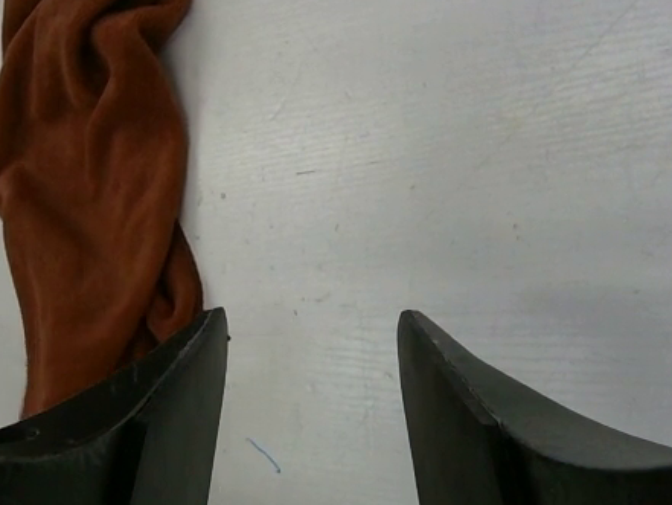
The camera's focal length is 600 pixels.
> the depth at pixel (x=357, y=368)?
Maybe 27.3 cm.
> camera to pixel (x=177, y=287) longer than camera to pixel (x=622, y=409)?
yes
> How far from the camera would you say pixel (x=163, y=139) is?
Roughly 29.7 cm.
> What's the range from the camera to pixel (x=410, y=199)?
I'd estimate 25.3 cm.
